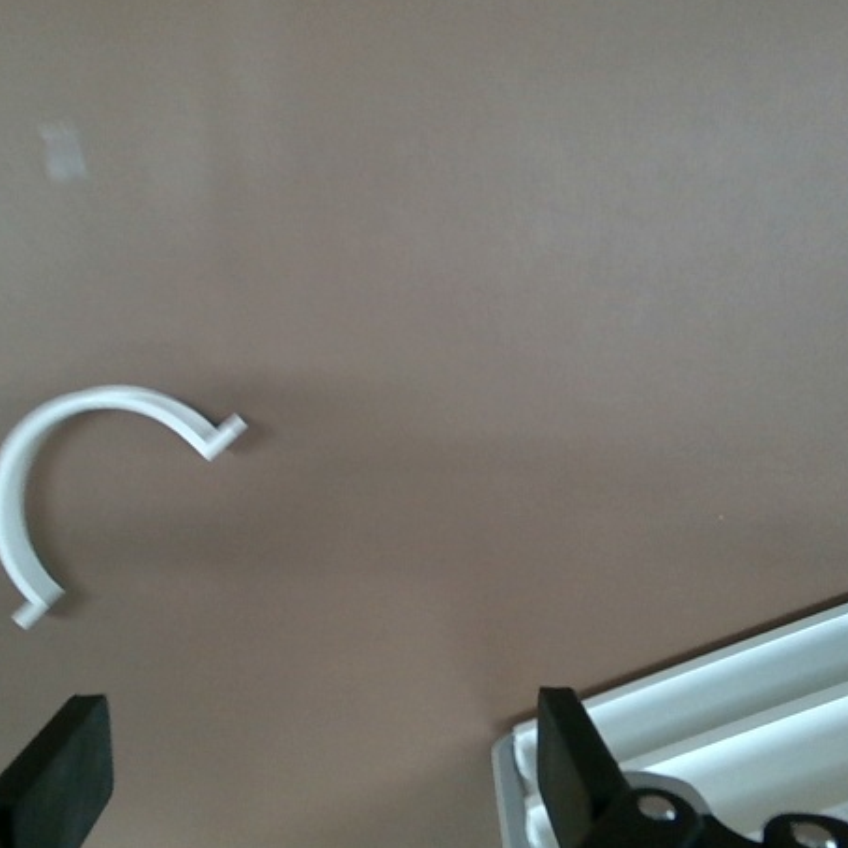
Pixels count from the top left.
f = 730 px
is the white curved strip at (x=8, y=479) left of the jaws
yep
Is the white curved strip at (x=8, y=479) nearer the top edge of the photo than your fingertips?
yep
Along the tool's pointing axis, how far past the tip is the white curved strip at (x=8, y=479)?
approximately 11.3 inches
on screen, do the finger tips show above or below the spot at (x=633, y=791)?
above
